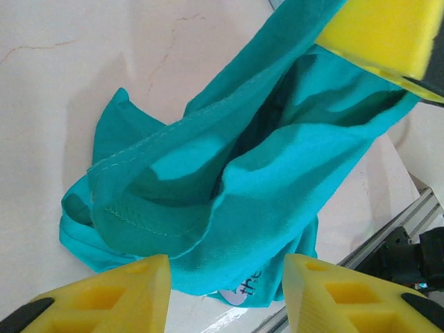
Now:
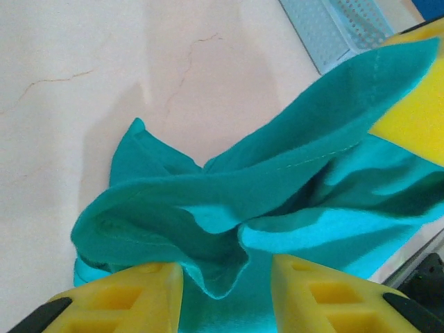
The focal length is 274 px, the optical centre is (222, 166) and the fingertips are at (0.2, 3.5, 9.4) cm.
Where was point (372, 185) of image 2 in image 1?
[329, 103]
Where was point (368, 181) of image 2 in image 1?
[325, 100]
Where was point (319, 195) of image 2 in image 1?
[287, 116]
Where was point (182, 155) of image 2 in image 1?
[165, 126]
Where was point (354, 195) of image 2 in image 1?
[315, 115]
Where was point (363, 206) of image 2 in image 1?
[324, 122]
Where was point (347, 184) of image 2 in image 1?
[308, 105]
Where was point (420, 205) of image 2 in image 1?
[371, 116]
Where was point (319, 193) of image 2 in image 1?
[287, 115]
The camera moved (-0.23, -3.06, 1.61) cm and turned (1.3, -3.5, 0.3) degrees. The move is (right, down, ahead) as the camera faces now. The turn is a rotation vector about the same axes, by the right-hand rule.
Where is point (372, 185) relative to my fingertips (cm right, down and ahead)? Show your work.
In image 1: (329, 103)
Lens distortion: small
Without the rotation = (329, 103) rotated by (-1.3, 3.5, -0.3) degrees = (348, 107)
Disparity in y = 107 - 185 = -78 px
Pixels from centre = 107 - 166 = -59 px
Depth = (focal length * move down - pixels from centre * move ahead) / disparity = (274 * (-3.06) - (-59) * 1.61) / (-78) = (-838.44 - (-94.99)) / (-78) = -743.45 / (-78) = 9.5 cm
Right of the camera = (x - centre x) * depth / focal length = (372 - 222) * 9.5 / 274 = 5.2 cm
Down from the camera = (y - centre y) * depth / focal length = (185 - 166) * 9.5 / 274 = 0.7 cm
Offset = (right, down, depth) - fingertips = (5.2, 0.7, 9.5) - (0.2, 3.5, 9.4) = (5.0, -2.8, 0.1) cm
Between the fingers? no
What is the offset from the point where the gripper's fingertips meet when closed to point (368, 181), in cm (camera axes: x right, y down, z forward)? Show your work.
In image 1: (325, 100)
Lens distortion: small
Without the rotation = (325, 100) rotated by (-1.3, 3.5, -0.3) degrees = (344, 104)
Disparity in y = 104 - 181 = -77 px
Pixels from centre = 104 - 166 = -62 px
Depth = (focal length * move down - pixels from centre * move ahead) / disparity = (274 * (-3.06) - (-62) * 1.61) / (-77) = (-838.44 - (-99.82)) / (-77) = -738.62 / (-77) = 9.6 cm
Right of the camera = (x - centre x) * depth / focal length = (368 - 222) * 9.6 / 274 = 5.1 cm
Down from the camera = (y - centre y) * depth / focal length = (181 - 166) * 9.6 / 274 = 0.5 cm
Offset = (right, down, depth) - fingertips = (5.1, 0.5, 9.6) - (0.2, 3.5, 9.4) = (4.9, -3.0, 0.2) cm
Between the fingers? no
